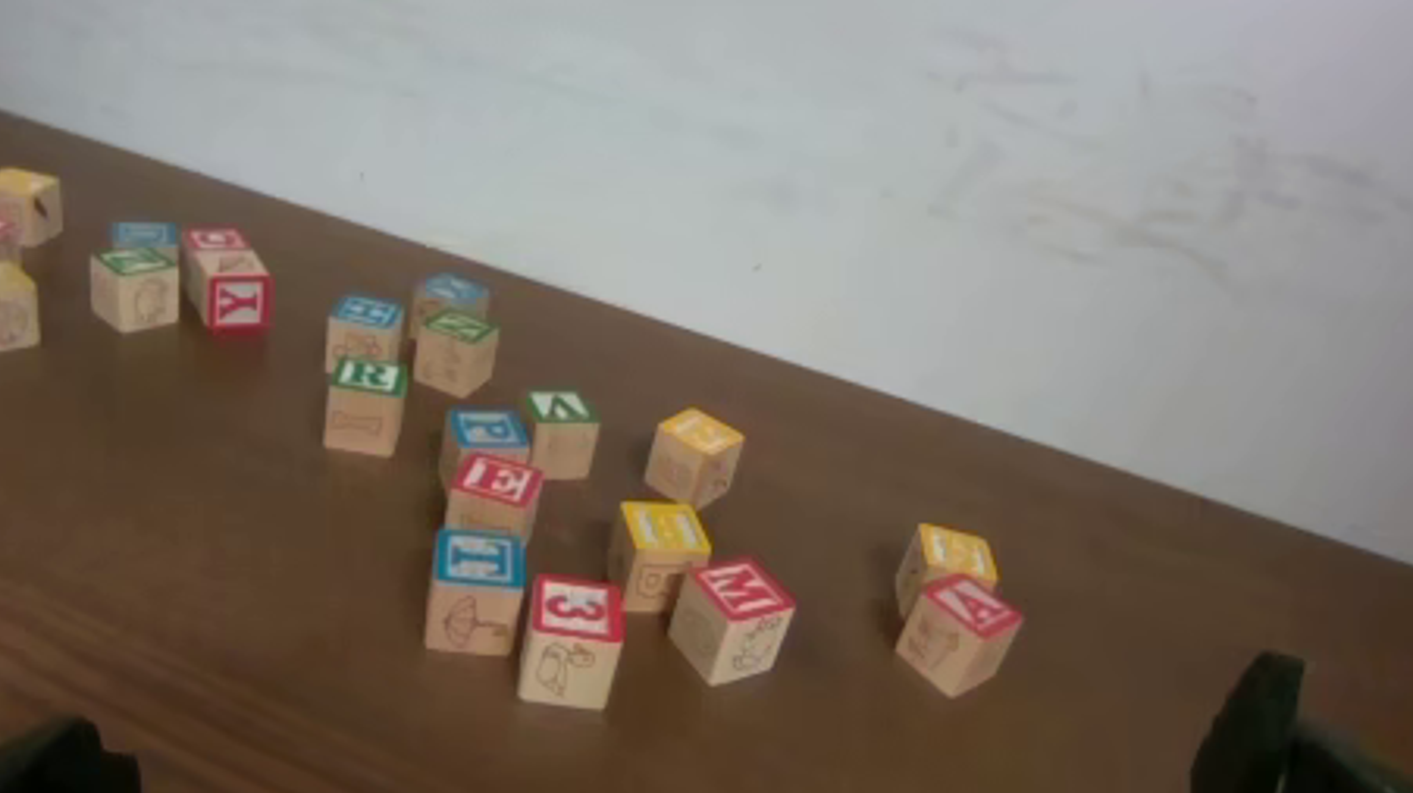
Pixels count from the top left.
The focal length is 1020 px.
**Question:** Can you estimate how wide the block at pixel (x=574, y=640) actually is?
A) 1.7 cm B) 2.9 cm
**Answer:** B)

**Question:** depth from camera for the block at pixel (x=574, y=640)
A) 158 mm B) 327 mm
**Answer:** B)

